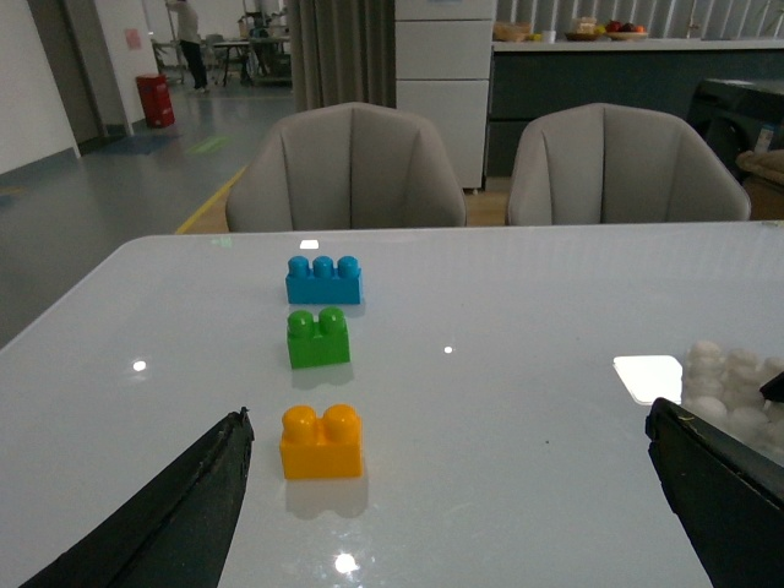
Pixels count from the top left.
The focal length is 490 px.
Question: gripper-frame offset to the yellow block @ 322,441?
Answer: Left 2.4 in, down 8.4 in, forward 7.7 in.

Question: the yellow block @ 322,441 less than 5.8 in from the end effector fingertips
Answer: No.

